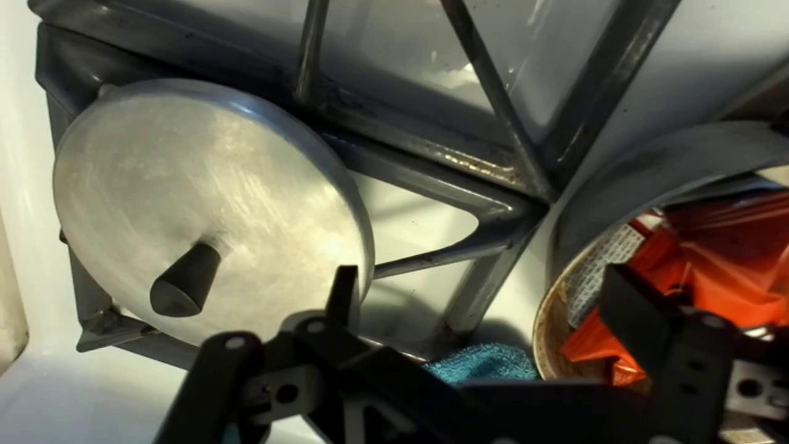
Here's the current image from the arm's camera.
[request] Please work out how wide the black knob is. Give it in millimetres.
[reply] 19
[request] Which one is closer to the lens, the teal cloth or the small worn pan, in this image?
[reply] small worn pan
[request] Camera distance of the round silver lid in millimetres?
[reply] 195
